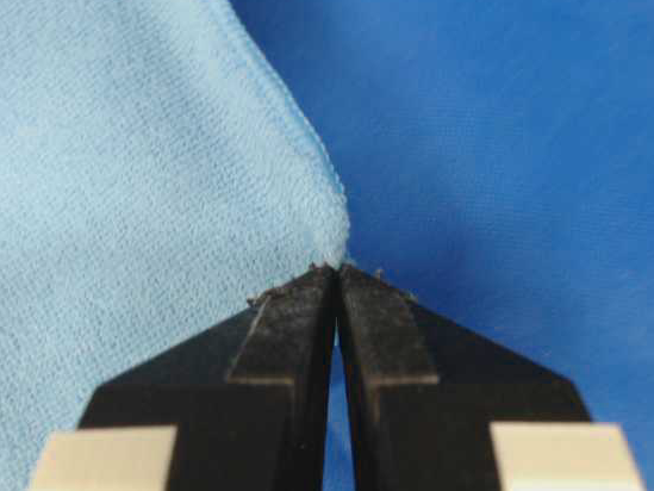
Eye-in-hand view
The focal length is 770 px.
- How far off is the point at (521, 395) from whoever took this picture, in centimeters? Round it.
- 8 centimeters from the camera.
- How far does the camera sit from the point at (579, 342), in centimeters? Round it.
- I'd say 20 centimeters.
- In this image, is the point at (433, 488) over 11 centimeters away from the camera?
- No.
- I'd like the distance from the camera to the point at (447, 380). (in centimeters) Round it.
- Roughly 9 centimeters.
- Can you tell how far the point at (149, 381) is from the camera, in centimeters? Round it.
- The depth is 9 centimeters.
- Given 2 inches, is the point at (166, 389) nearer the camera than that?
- No.
